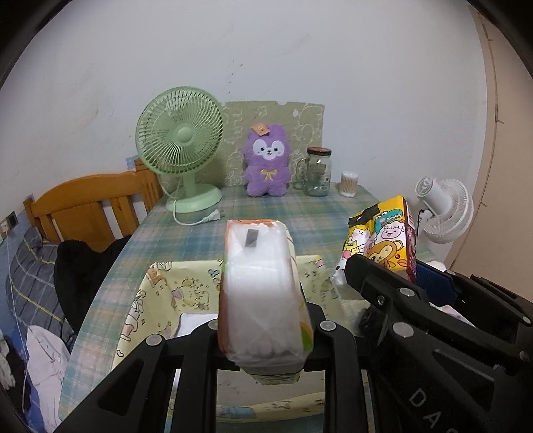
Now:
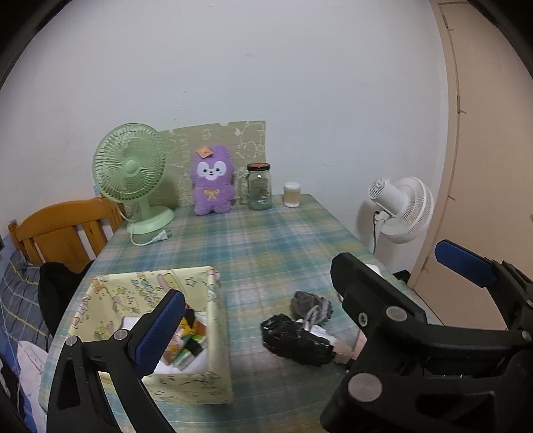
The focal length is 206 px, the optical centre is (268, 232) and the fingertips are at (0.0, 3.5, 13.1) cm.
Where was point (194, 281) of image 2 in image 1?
[309, 273]
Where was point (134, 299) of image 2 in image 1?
[206, 293]
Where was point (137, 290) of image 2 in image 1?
[213, 283]
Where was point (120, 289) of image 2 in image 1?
[186, 281]
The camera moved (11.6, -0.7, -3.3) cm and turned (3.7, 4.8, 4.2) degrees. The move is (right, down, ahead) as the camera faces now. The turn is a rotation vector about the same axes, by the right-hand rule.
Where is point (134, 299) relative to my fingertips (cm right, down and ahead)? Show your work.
Match in image 1: (206, 293)
Lens distortion: too large to triangulate
Estimated depth ≈ 25.2 cm
Right of the camera ≈ -20.4 cm
Down from the camera ≈ 10.1 cm
From the fingertips = (right, down, depth) - fingertips = (-20.4, 10.1, 25.2) - (0.0, 3.5, 13.1) = (-20.4, 6.6, 12.1) cm
If I closed now, would that point be between the fingertips? no
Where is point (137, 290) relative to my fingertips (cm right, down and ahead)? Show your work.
Match in image 1: (213, 283)
Lens distortion: too large to triangulate
Estimated depth ≈ 24.7 cm
Right of the camera ≈ -19.2 cm
Down from the camera ≈ 8.4 cm
From the fingertips = (right, down, depth) - fingertips = (-19.2, 8.4, 24.7) - (0.0, 3.5, 13.1) = (-19.2, 4.9, 11.6) cm
If I closed now, would that point be between the fingertips? no
